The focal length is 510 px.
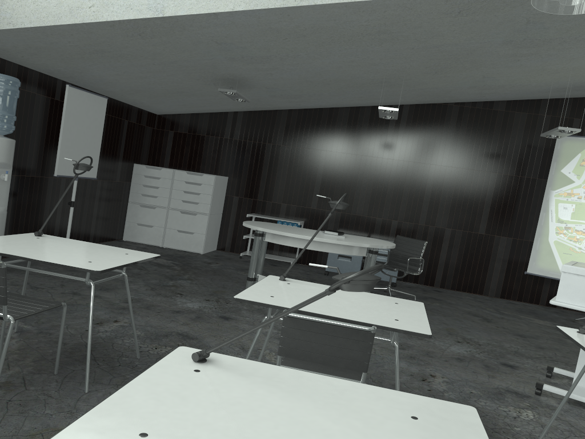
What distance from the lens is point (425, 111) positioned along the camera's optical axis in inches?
289

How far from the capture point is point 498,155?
282 inches

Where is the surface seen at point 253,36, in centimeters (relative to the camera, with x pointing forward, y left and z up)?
(426, 32, 154)

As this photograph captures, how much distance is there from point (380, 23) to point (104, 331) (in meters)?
3.10

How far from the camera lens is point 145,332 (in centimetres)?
364

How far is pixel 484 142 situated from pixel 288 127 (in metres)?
2.85

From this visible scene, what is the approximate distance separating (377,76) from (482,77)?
1208 millimetres

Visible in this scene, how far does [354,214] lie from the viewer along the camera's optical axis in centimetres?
756

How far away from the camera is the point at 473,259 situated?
729cm

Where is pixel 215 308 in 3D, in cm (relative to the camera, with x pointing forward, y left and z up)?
(457, 69, -80)

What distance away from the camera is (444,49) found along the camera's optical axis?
4.67 m

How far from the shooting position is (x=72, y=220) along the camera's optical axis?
638 centimetres

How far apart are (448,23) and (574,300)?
2270 mm

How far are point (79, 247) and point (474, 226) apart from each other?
5752 mm

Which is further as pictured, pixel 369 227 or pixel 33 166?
pixel 369 227

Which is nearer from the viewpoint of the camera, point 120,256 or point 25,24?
point 120,256

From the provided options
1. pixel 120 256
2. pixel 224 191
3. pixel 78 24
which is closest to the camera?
pixel 120 256

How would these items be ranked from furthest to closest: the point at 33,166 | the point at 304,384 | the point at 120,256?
1. the point at 33,166
2. the point at 120,256
3. the point at 304,384

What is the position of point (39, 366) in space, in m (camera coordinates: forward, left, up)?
(2.84, 1.42, -0.82)

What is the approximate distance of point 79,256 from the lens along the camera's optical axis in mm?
2732

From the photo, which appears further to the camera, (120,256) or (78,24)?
(78,24)

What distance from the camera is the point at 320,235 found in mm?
4970

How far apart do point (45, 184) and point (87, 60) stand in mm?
1627
